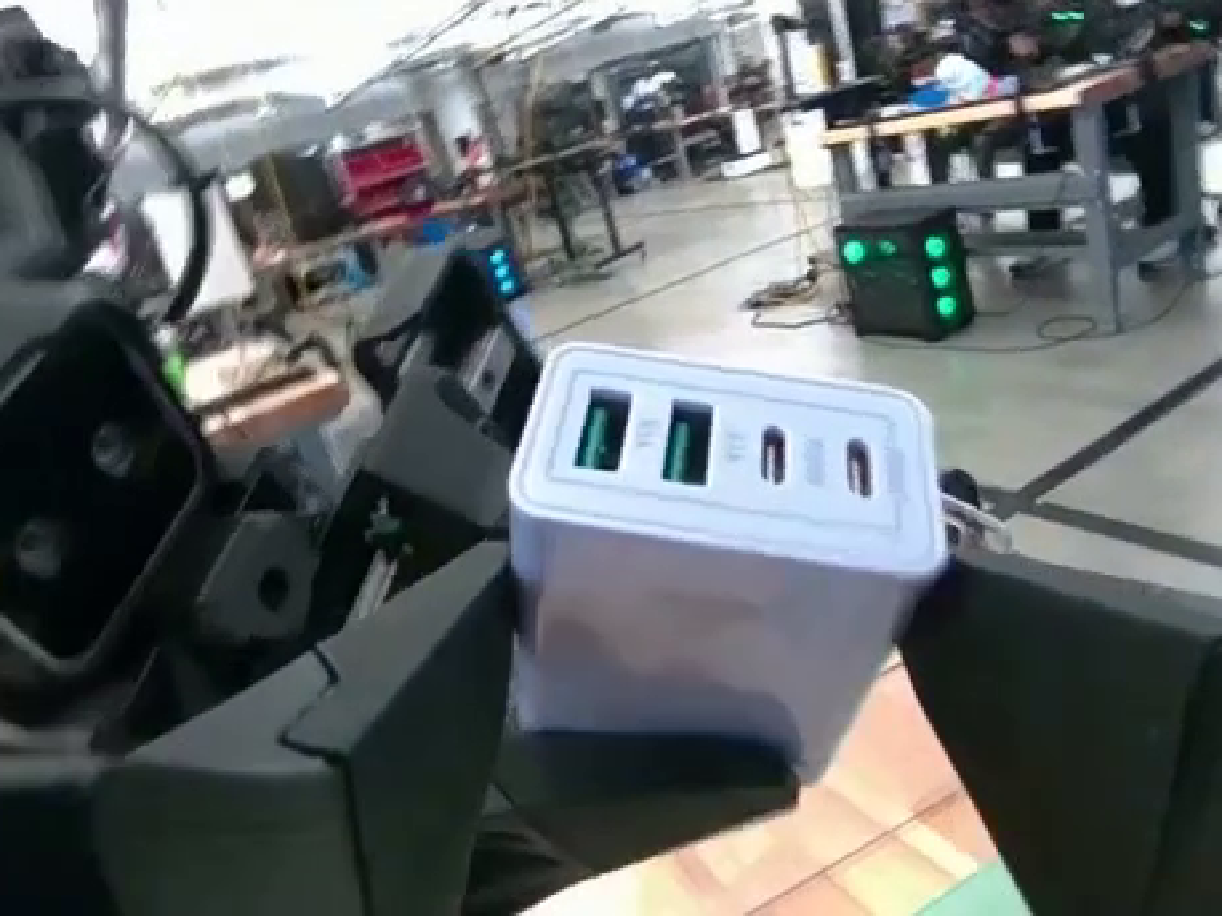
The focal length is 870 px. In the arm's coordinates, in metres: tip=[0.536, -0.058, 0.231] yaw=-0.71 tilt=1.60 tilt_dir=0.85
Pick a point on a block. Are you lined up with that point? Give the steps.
Block: at (714, 584)
Spot straight below the gripper: (719, 582)
Gap right in the picture ≈ 0.001 m
Gap up in the picture ≈ -0.016 m
Picture right, in the arm's axes = (cos(yaw), sin(yaw)) = (cos(-0.71), sin(-0.71)) = (0.758, -0.652)
Picture up, in the arm's axes = (-sin(yaw), cos(yaw)) = (0.652, 0.758)
Move = gap right * picture right + gap up * picture up = 0.001 * (0.758, -0.652) + (-0.016) * (0.652, 0.758) = (-0.010, -0.013) m
Goal = tip + move = (0.536, -0.058) + (-0.010, -0.013) = (0.526, -0.071) m
Length of the move = sqrt((-0.010)^2 + (-0.013)^2) = 0.016 m
Lined up (within 0.02 m)? 0.016 < 0.02, so yes
